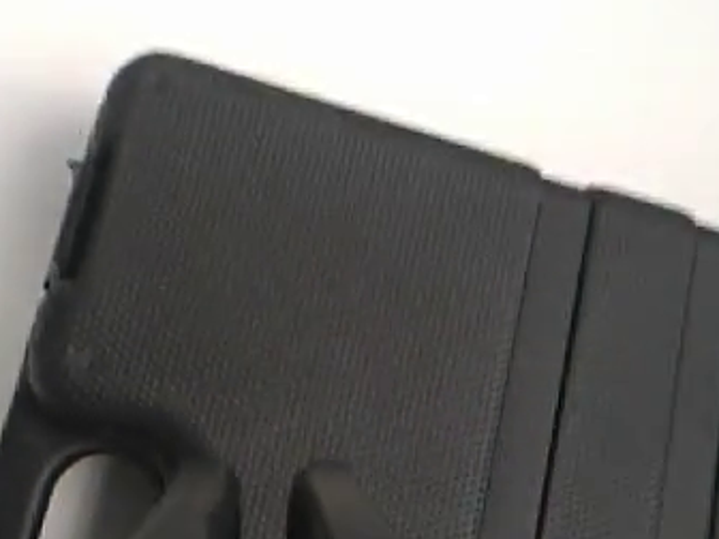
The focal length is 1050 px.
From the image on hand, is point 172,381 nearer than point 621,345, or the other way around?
point 172,381

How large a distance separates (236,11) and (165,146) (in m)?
0.085

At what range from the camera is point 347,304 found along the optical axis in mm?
220

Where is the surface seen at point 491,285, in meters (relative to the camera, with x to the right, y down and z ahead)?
(0.028, 0.003, 0.230)

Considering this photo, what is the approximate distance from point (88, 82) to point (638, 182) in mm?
159

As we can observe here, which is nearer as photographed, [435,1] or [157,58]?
[157,58]

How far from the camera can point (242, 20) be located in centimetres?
29.2

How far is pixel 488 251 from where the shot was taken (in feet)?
0.760

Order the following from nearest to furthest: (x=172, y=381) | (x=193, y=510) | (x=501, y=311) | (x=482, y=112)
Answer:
(x=193, y=510) → (x=172, y=381) → (x=501, y=311) → (x=482, y=112)

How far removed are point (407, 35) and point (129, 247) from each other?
12.6 cm

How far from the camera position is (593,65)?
1.051ft

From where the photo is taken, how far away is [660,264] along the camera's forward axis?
0.243 meters

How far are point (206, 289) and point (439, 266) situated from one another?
0.050 meters

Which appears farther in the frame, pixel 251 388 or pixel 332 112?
pixel 332 112

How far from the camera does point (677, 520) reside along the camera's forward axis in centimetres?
23.0

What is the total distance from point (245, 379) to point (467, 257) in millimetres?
55

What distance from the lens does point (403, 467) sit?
21.5 cm

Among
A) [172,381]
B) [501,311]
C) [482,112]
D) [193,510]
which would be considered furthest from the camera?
[482,112]

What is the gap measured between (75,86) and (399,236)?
104 mm

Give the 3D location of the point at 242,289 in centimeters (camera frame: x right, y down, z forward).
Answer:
(-2.4, 0.4, 21.6)

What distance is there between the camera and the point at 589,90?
31.8 cm

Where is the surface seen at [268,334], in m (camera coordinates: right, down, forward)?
(-0.019, 0.013, 0.215)

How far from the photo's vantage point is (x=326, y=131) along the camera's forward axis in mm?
229
